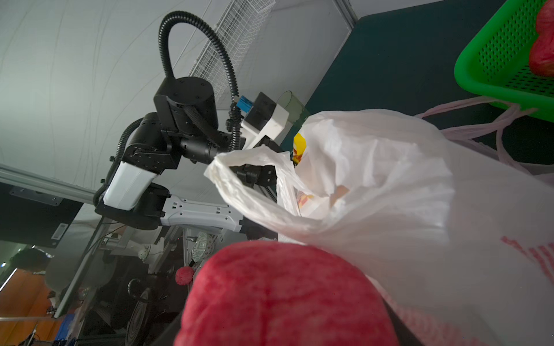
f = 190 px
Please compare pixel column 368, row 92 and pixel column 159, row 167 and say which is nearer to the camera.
pixel column 159, row 167
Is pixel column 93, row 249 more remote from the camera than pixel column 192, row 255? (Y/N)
N
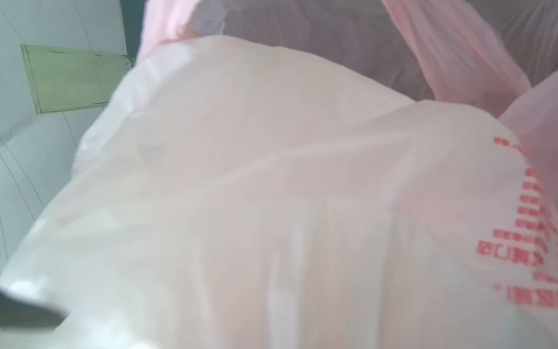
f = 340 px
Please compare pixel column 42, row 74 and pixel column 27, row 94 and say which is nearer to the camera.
pixel column 42, row 74
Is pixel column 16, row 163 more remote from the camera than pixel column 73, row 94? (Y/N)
Y
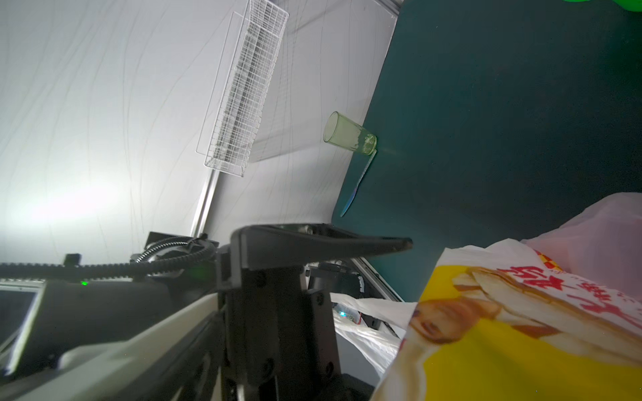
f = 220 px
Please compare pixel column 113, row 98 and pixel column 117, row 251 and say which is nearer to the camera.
pixel column 113, row 98
